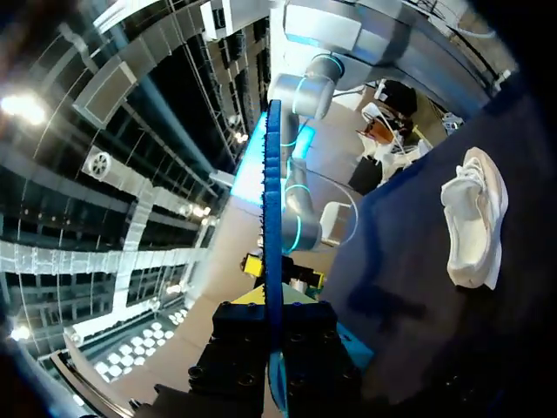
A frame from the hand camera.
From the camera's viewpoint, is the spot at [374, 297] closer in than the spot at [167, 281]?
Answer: Yes.
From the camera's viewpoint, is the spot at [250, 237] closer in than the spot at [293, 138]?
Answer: No.
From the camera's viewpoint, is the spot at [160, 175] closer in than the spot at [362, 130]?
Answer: No.
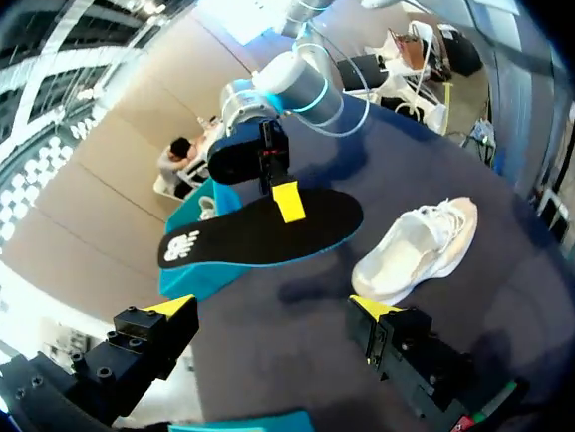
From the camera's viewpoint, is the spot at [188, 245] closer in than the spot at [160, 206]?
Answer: Yes.
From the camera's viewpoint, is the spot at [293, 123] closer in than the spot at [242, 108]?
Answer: No.
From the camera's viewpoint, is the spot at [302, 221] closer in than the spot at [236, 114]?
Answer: Yes.
